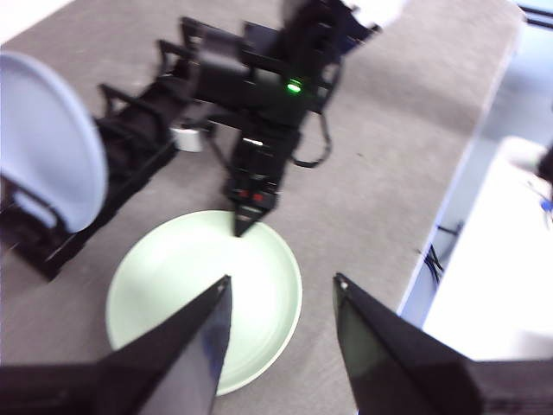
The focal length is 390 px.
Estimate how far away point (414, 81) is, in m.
0.637
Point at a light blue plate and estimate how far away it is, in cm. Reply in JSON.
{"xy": [47, 139], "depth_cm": 43.9}
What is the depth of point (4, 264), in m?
0.468
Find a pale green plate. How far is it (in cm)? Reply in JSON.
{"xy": [191, 277], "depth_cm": 44.9}
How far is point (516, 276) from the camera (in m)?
0.452
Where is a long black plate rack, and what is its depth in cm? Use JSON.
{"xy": [139, 130], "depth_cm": 50.2}
